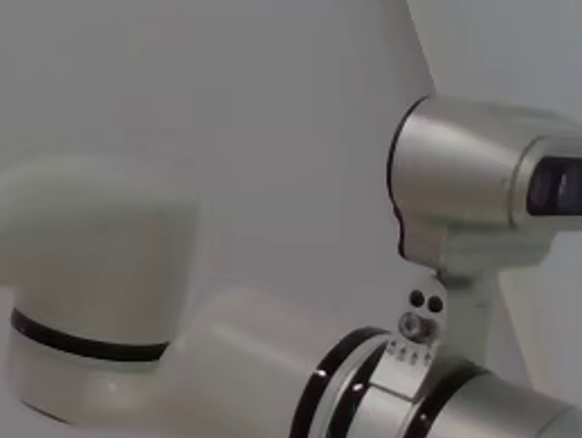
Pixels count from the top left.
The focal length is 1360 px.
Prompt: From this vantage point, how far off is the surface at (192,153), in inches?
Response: 33 in

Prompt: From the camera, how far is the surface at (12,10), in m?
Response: 0.81 m

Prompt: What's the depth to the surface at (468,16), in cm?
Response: 87 cm

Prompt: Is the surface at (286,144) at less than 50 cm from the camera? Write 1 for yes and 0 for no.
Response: 0

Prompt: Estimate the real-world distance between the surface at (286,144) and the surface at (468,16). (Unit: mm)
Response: 143 mm

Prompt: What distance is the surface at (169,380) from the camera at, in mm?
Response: 485 mm

